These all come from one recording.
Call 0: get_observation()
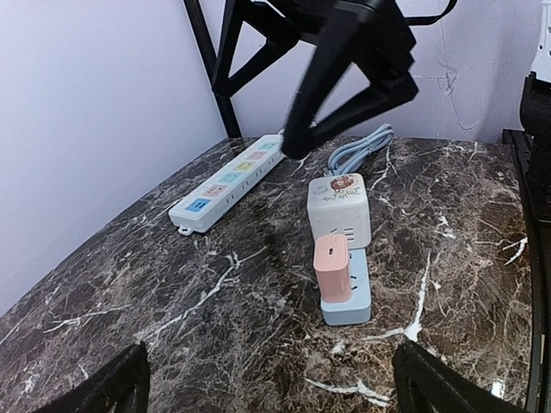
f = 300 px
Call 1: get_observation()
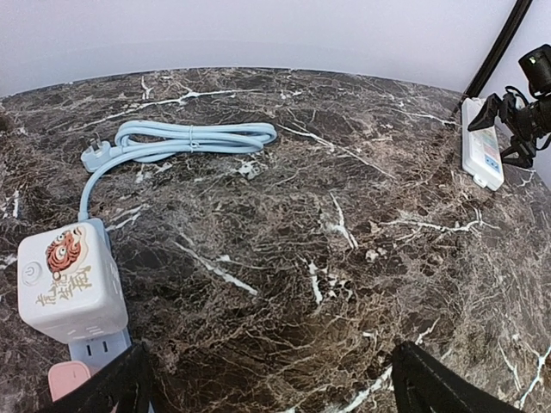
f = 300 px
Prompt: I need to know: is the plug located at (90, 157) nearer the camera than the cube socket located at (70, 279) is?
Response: No

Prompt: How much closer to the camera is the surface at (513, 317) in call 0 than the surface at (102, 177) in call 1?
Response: 9.4 centimeters

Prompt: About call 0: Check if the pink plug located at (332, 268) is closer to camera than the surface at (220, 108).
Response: Yes

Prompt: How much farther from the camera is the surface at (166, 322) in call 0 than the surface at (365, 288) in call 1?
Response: 4.5 centimeters

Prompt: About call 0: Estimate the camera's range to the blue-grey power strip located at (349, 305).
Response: 23.2 centimeters

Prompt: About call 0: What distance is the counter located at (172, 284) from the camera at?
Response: 35.6 centimeters

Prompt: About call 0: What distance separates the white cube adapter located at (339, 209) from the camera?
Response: 26.0 centimeters

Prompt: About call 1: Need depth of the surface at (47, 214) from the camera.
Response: 24.0 centimeters

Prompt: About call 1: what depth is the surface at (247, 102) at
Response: 40.2 centimeters

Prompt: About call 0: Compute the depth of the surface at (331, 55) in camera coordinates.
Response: 11.2 centimeters

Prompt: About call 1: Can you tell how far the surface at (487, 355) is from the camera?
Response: 22.8 centimeters

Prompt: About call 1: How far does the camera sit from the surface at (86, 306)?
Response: 12.8 centimeters

